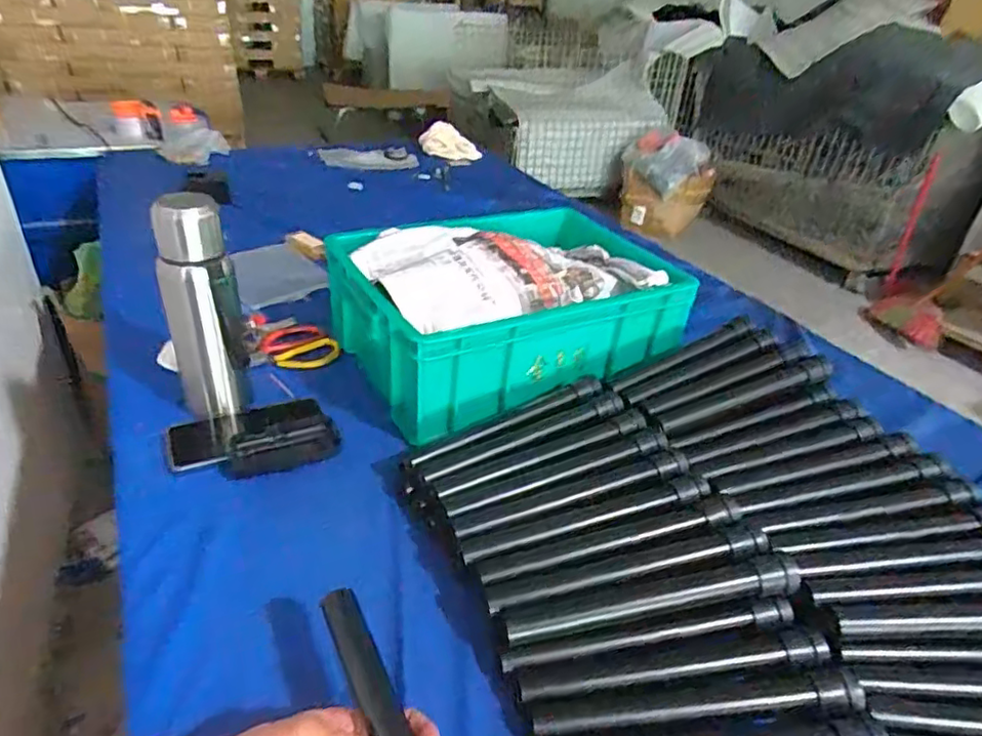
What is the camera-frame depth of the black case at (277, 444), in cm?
66.6
